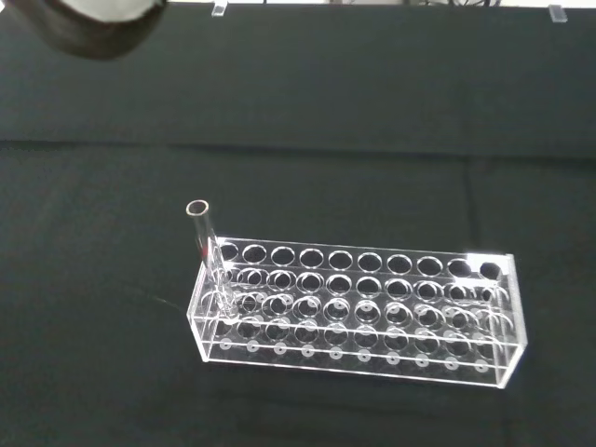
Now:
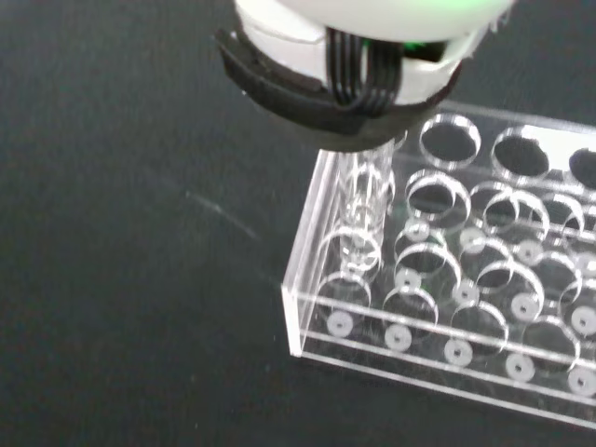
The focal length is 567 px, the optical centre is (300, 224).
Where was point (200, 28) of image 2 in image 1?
[151, 215]
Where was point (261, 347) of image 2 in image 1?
[187, 360]
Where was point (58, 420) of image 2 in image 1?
[91, 404]
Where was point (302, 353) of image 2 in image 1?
[208, 359]
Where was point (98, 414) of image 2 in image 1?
[110, 399]
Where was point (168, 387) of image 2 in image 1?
[143, 383]
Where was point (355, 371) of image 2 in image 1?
[232, 364]
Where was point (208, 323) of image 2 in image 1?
[161, 353]
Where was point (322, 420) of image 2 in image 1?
[217, 387]
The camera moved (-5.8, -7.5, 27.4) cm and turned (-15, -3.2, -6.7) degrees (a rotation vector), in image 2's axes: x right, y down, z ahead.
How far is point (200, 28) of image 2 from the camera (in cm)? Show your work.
Match in image 1: (151, 215)
Lens distortion: small
Without the rotation = (151, 215) rotated by (15, 3.2, 6.7) degrees = (190, 47)
Disparity in y = 47 - 28 = 19 px
Pixels from centre = 47 - 224 = -177 px
Depth = (focal length * move down - pixels from centre * move ahead) / disparity = (567 * (-7.5) - (-177) * 27.4) / 19 = (-4252.5 - (-4849.8)) / 19 = 597.3 / 19 = 31.4 cm
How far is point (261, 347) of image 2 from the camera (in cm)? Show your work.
Match in image 1: (187, 360)
Lens distortion: small
Without the rotation = (187, 360) rotated by (15, 3.2, 6.7) degrees = (216, 197)
Disparity in y = 197 - 347 = -150 px
Pixels from centre = 197 - 224 = -27 px
Depth = (focal length * move down - pixels from centre * move ahead) / disparity = (567 * (-7.5) - (-27) * 27.4) / (-150) = (-4252.5 - (-739.8)) / (-150) = -3512.7 / (-150) = 23.4 cm
